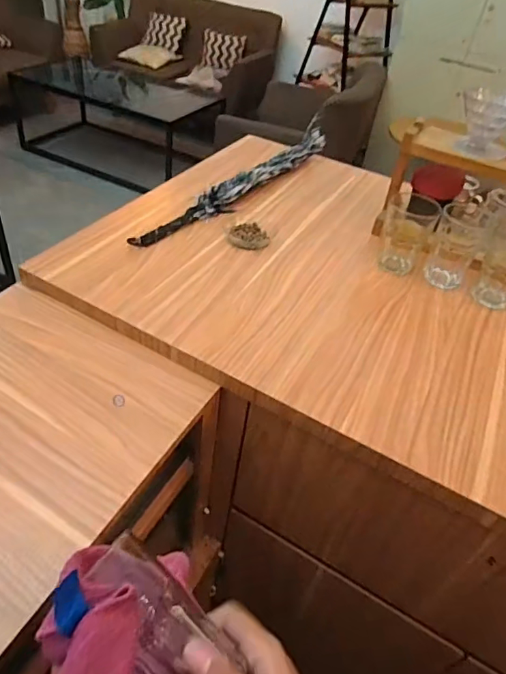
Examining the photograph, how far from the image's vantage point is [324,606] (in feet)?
4.00

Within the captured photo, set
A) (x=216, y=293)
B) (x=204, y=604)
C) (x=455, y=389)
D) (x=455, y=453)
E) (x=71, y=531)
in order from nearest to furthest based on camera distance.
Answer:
(x=71, y=531) → (x=455, y=453) → (x=455, y=389) → (x=216, y=293) → (x=204, y=604)

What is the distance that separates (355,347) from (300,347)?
0.282ft

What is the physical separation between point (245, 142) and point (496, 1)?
1654 mm

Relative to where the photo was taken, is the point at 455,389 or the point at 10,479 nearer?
the point at 10,479

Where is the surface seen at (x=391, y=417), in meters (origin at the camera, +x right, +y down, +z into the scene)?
(0.180, 0.102, 0.650)

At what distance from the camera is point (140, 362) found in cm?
69.4

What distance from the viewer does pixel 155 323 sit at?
715mm

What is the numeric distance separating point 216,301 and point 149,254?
6.79 inches

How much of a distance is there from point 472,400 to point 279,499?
0.33 m

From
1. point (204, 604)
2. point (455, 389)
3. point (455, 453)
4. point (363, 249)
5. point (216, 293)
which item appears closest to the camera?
point (455, 453)

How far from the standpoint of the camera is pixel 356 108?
2.18 m

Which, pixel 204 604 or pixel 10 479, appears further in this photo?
pixel 204 604

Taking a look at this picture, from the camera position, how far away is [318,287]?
0.83 m

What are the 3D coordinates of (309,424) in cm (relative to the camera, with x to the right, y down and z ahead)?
(7.1, 11.0, 63.4)

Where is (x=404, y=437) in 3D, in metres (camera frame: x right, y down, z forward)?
(0.190, 0.124, 0.628)

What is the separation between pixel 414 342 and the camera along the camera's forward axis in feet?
2.48

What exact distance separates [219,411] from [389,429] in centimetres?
24.5

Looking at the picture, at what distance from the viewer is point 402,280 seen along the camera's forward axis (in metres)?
0.87

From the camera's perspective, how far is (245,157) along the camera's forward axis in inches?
47.57

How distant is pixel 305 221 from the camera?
96.9 cm

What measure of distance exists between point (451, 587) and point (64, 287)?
715 mm

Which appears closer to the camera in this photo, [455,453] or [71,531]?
[71,531]
